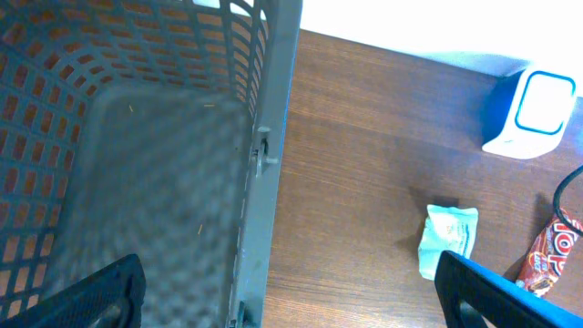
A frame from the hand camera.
Aligning the TCP with the basket @ (147,81) requires a shift to the left.
Measured from the camera, the basket @ (147,81) is 0.43 m away.
